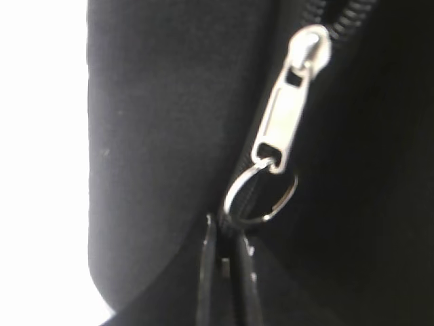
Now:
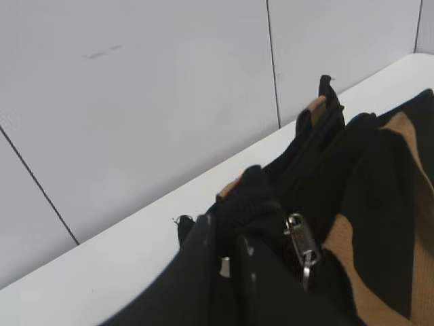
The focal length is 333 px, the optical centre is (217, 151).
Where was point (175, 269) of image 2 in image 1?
on the gripper
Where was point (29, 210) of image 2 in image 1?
out of view
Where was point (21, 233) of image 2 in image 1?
out of view
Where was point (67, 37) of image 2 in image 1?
out of view
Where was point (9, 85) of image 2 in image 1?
out of view
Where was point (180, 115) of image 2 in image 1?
out of view
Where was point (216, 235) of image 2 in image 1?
on the gripper
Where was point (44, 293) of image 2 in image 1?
out of view
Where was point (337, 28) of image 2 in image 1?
out of view
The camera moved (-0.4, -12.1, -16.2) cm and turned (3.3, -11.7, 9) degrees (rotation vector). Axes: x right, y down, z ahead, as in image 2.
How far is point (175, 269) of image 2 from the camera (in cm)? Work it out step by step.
Match in image 1: it moves with the camera, so can't triangulate
Depth ≈ 8.2 cm
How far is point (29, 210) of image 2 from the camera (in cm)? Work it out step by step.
Match in image 1: out of view, so can't triangulate
Depth ≈ 42.6 cm
